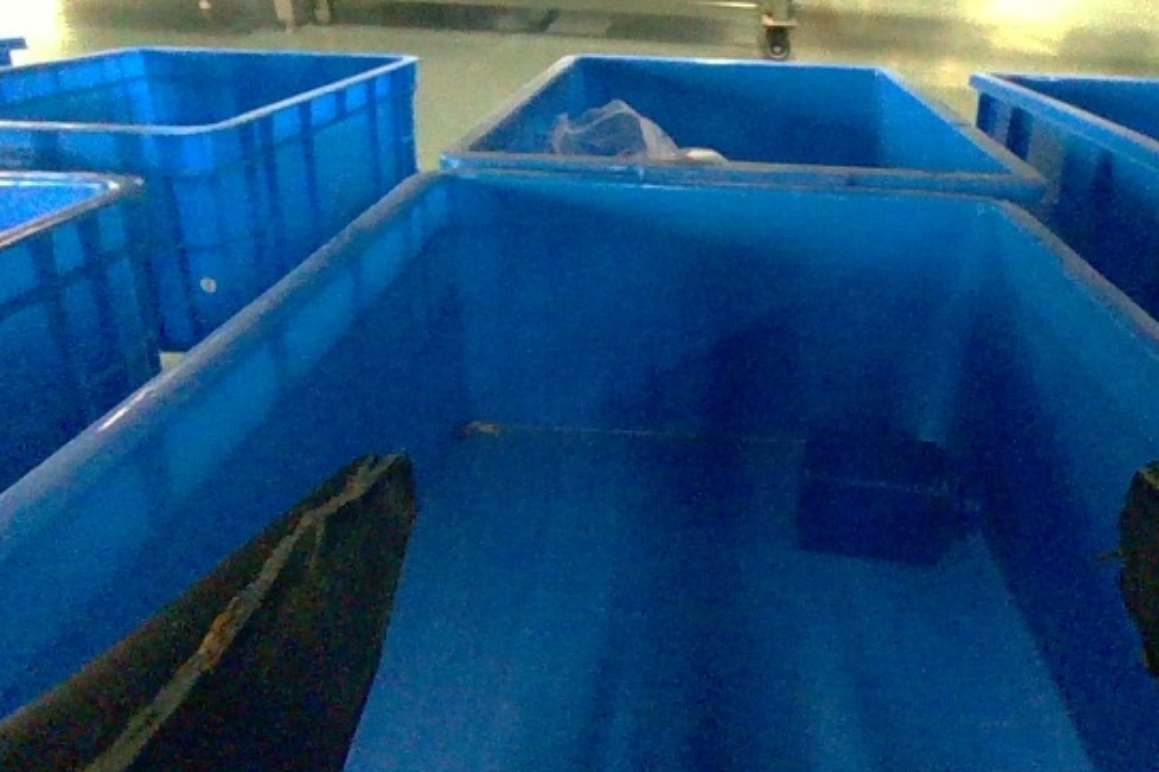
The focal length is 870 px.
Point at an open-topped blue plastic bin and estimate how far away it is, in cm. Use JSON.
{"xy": [854, 103], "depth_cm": 90.7}
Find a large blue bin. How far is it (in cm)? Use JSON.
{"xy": [602, 440], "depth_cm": 50.5}
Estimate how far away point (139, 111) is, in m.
0.91
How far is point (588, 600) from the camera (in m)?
0.40
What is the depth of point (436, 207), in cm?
45.1
